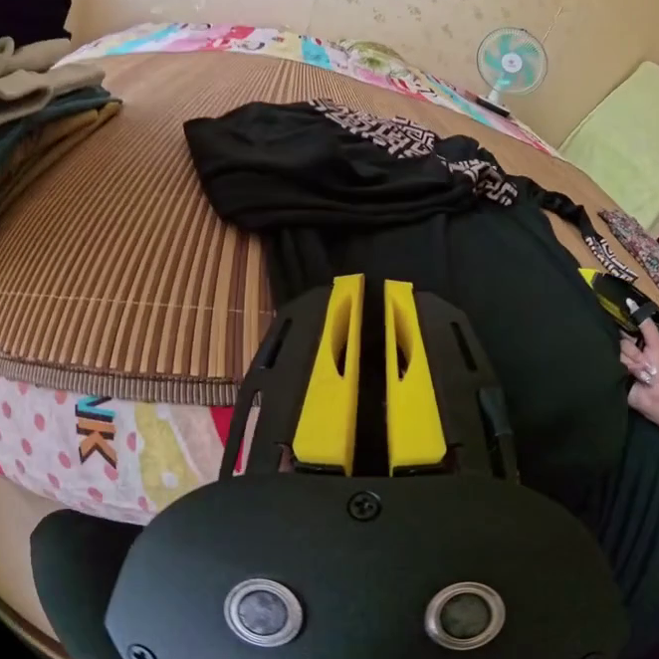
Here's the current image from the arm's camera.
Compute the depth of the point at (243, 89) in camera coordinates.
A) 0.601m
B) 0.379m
B
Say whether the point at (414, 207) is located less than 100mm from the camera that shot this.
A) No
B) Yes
A
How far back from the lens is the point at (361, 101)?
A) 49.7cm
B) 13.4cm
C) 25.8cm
A
